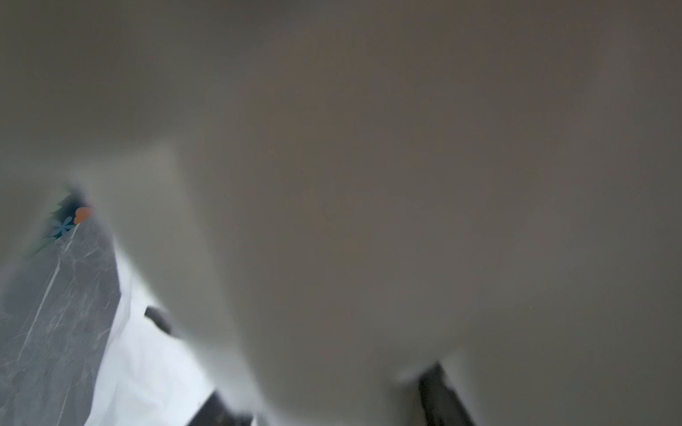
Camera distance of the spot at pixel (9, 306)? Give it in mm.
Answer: 363
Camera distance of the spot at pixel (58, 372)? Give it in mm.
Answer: 304
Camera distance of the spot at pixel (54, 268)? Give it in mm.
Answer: 400
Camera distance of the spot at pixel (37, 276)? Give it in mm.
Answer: 393
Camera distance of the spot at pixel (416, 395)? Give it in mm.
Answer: 100
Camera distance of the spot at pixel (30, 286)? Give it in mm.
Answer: 381
